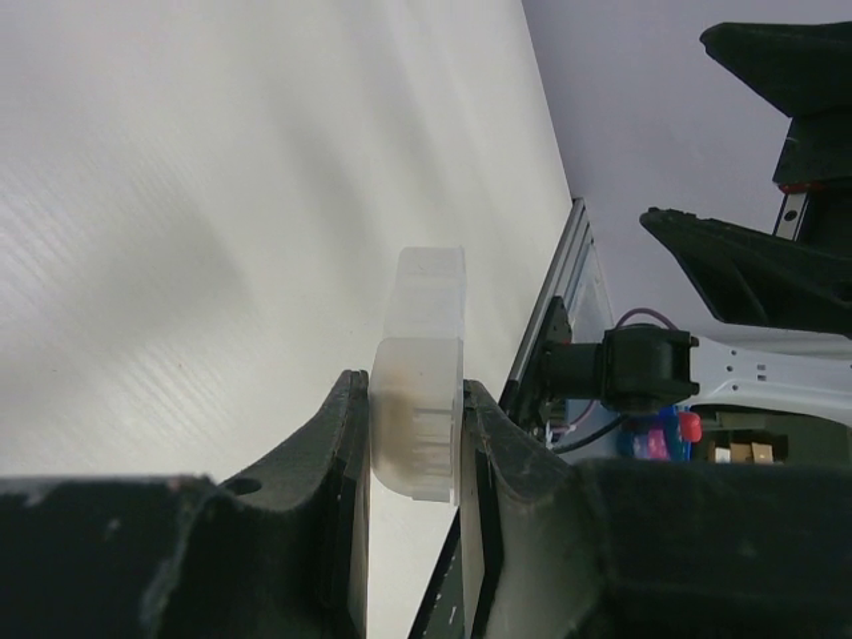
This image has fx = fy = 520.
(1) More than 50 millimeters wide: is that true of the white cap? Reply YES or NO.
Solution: NO.
